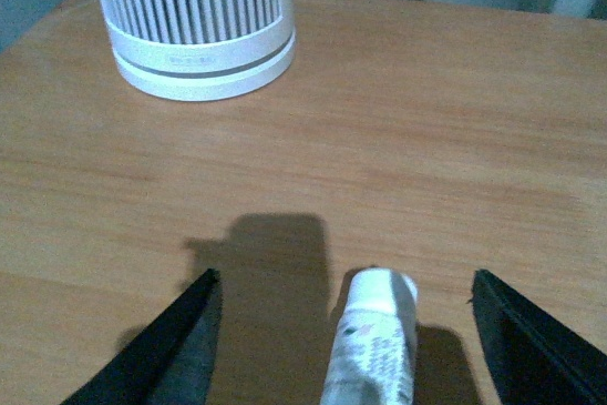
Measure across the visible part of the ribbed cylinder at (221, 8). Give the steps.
Physical size: about 11.3 cm
Edge pixels: (101, 8), (292, 8)
Size in the image = 292 - 101 = 191 px
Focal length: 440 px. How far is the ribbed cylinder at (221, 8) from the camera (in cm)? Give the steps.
Depth = focal length * physical size / size in the image = 440 * 11.3 / 191 = 26.0 cm
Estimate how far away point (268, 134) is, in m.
0.247
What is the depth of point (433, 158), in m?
0.237
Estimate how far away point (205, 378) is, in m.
0.091
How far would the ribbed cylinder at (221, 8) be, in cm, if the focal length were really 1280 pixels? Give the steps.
Depth = focal length * physical size / size in the image = 1280 * 11.3 / 191 = 75.7 cm
